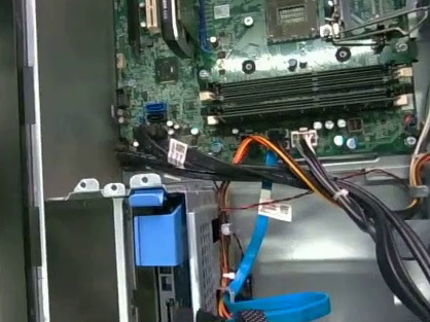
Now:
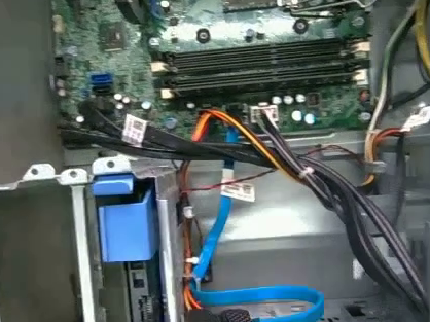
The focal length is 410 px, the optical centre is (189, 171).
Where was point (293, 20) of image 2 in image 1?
[335, 48]
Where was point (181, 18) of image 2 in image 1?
[228, 51]
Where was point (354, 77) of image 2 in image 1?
[396, 102]
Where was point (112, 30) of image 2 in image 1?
[167, 64]
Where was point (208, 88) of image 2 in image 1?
[251, 115]
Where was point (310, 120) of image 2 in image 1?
[352, 145]
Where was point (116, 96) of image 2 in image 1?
[168, 123]
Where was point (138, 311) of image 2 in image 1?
[165, 312]
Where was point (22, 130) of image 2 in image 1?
[82, 152]
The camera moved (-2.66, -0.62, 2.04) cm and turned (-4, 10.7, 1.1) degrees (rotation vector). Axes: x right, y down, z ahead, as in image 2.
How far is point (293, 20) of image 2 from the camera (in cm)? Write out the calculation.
Match in image 1: (335, 48)
Lens distortion: small
Without the rotation = (335, 48) rotated by (4, -10.7, -1.1) degrees = (253, 21)
Parallax in x = 253 - 293 = -40 px
Pixels from centre = 253 - 189 = 64 px
Depth = (focal length × move right - pixels from centre × move ahead) / parallax = (410 × (-2.66) - 64 × 2.04) / (-40) = (-1090.6 - 130.56) / (-40) = -1221.16 / (-40) = 30.5 cm
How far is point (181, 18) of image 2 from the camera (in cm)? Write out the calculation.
Match in image 1: (228, 51)
Lens distortion: small
Without the rotation = (228, 51) rotated by (4, -10.7, -1.1) degrees = (149, 19)
Parallax in x = 149 - 181 = -32 px
Pixels from centre = 149 - 189 = -40 px
Depth = (focal length × move right - pixels from centre × move ahead) / parallax = (410 × (-2.66) - (-40) × 2.04) / (-32) = (-1090.6 - (-81.6)) / (-32) = -1009 / (-32) = 31.5 cm
